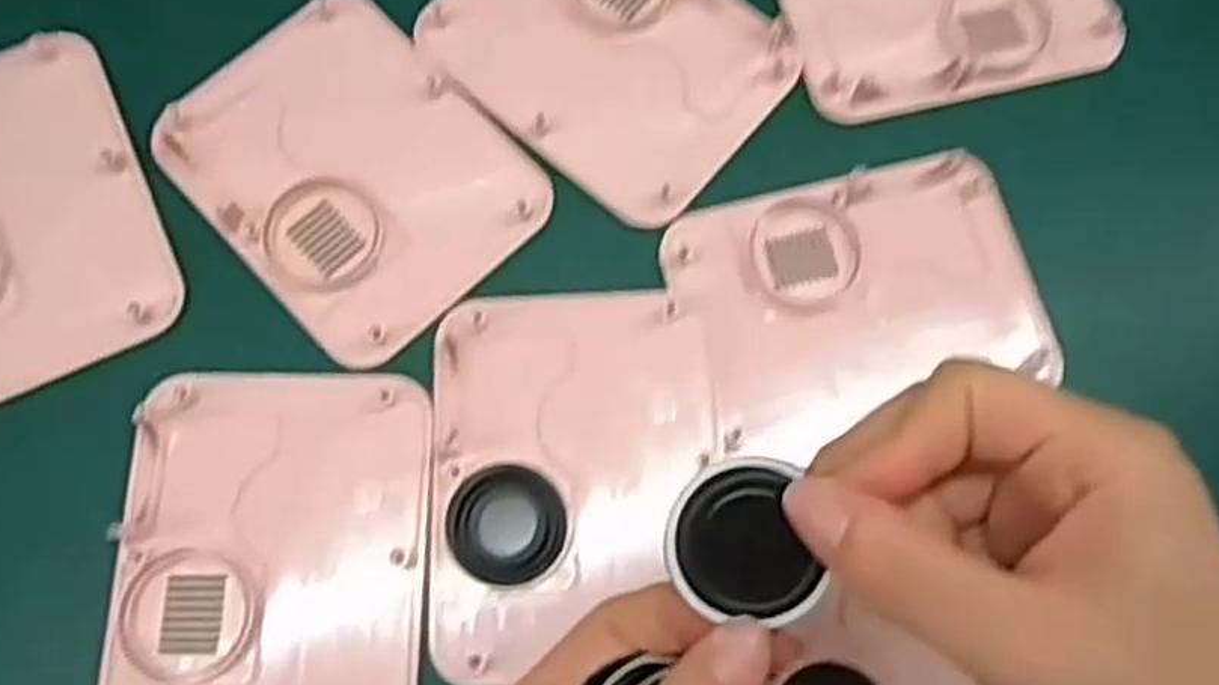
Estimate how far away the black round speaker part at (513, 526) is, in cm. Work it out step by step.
Endpoints: (445, 526), (568, 526)
Real size ≈ 4.0 cm
Size in the image = 568 - 445 = 123 px
Focal length ≈ 1050 px
Distance from the camera = focal length · real size / size in the image = 1050 · 4.0 / 123 = 34.1 cm
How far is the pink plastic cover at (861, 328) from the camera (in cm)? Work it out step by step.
Endpoints: (704, 351), (1024, 257)
Real size ≈ 11.7 cm
Size in the image = √((1024 - 704)² + (351 - 257)²) = 334 px
Distance from the camera = focal length · real size / size in the image = 1050 · 11.7 / 334 = 36.8 cm
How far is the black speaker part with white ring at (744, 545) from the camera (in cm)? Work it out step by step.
Endpoints: (744, 460), (744, 622)
Real size ≈ 3.6 cm
Size in the image = 622 - 460 = 162 px
Distance from the camera = focal length · real size / size in the image = 1050 · 3.6 / 162 = 23.3 cm
